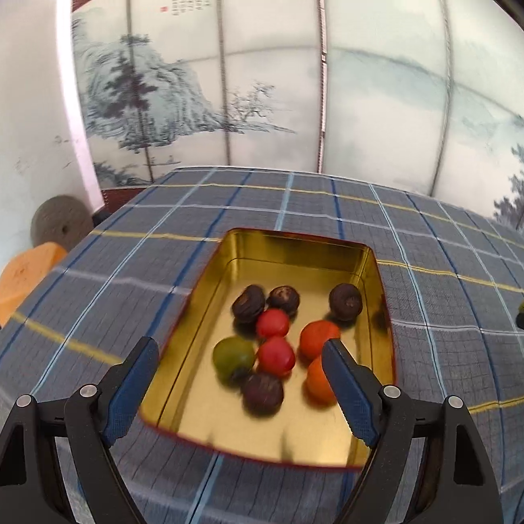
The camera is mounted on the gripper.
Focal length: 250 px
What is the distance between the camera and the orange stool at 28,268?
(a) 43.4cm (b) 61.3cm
(b)
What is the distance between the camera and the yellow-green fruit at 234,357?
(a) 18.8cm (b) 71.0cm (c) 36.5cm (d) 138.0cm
(a)
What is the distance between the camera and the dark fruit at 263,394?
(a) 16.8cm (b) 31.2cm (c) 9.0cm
(a)
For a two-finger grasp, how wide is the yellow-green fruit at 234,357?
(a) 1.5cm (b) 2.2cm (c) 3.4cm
(c)
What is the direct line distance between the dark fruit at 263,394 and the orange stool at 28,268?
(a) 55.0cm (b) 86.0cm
(b)
